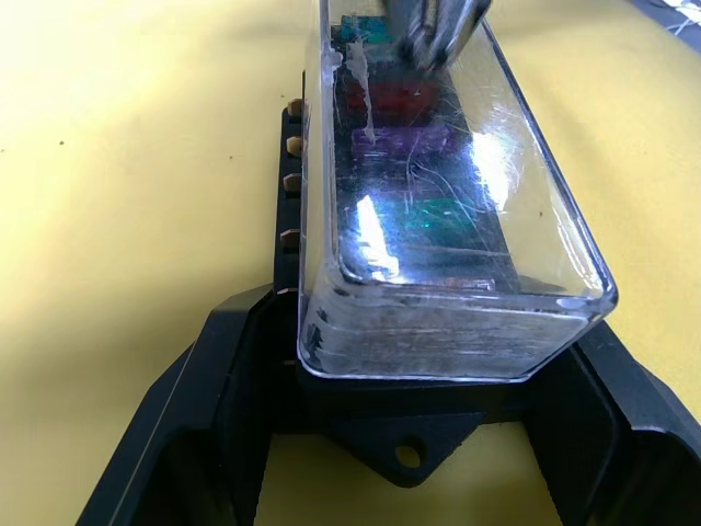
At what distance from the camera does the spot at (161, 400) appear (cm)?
roughly 6.0 centimetres
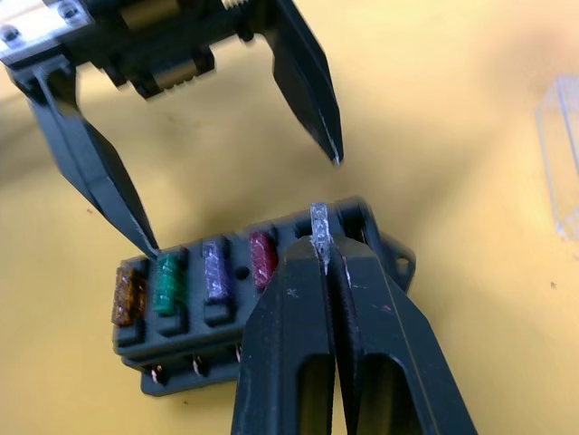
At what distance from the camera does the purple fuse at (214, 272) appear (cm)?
roughly 11.7 centimetres
